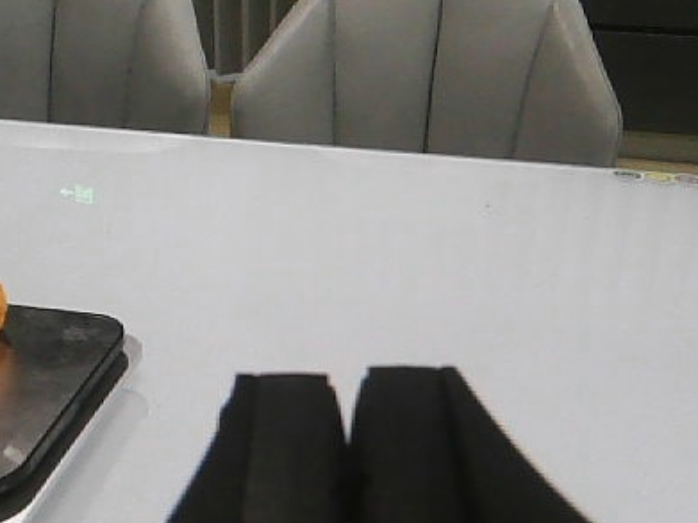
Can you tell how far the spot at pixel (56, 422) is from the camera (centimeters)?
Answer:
39.2 centimeters
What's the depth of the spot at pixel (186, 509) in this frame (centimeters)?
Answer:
9.2 centimeters
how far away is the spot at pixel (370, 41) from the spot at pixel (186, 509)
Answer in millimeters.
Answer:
1119 millimeters
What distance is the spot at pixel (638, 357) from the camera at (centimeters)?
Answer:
54.8 centimeters
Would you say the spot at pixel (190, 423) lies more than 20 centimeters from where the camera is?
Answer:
Yes
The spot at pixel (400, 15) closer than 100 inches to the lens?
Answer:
Yes
